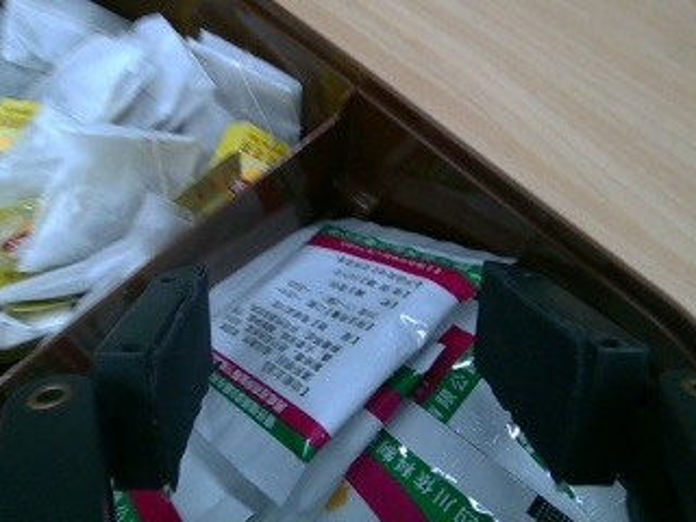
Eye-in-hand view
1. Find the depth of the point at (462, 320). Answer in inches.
4.4 inches.
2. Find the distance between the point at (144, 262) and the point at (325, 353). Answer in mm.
47 millimeters.
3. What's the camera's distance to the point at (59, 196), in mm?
116 millimeters.
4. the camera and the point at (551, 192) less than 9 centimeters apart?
No.
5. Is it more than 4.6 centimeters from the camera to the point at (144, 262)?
Yes.
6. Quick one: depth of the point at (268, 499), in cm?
9.6 centimeters.
